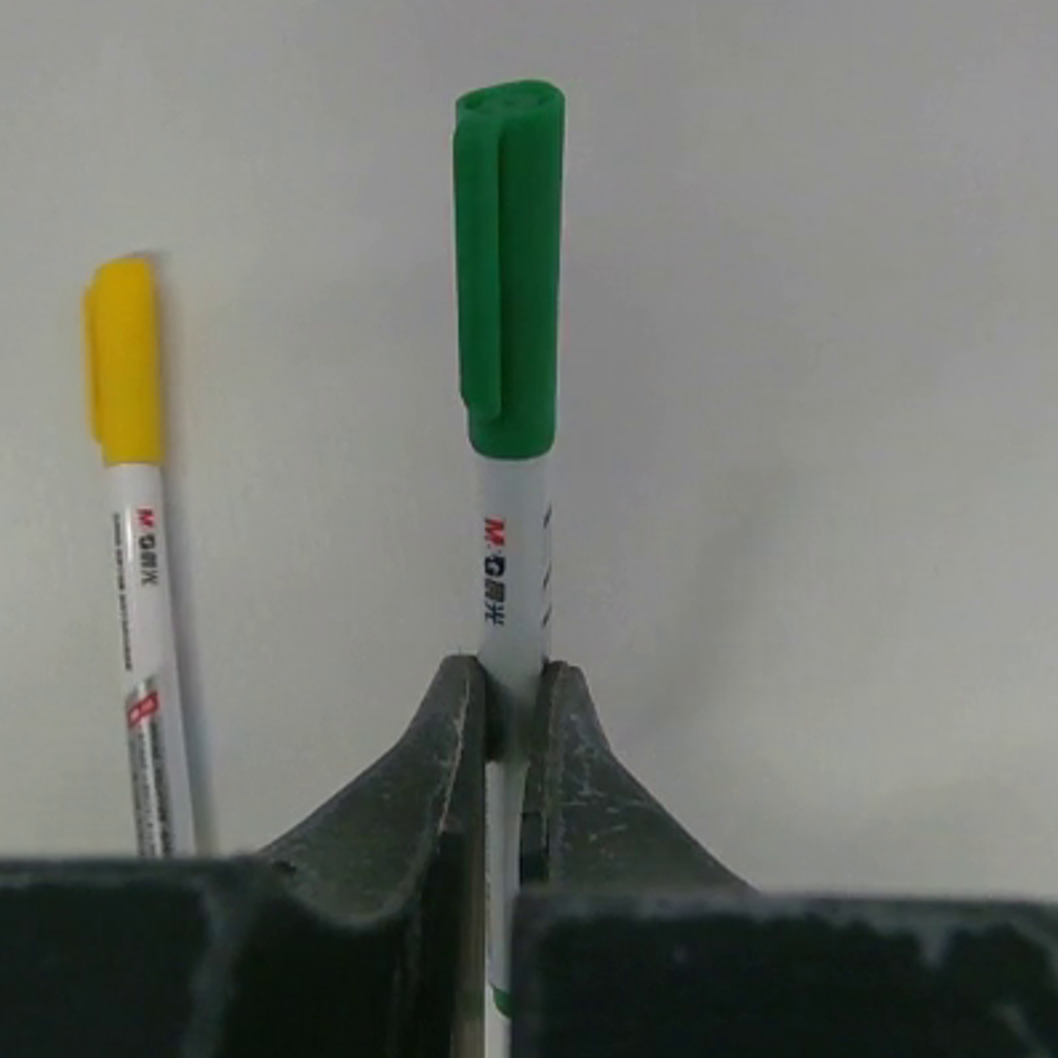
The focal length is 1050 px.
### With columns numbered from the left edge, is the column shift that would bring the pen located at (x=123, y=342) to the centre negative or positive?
positive

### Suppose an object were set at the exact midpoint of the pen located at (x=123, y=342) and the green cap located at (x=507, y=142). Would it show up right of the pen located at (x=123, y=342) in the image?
yes

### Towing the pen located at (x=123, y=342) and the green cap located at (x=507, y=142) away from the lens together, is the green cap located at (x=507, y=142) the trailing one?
yes

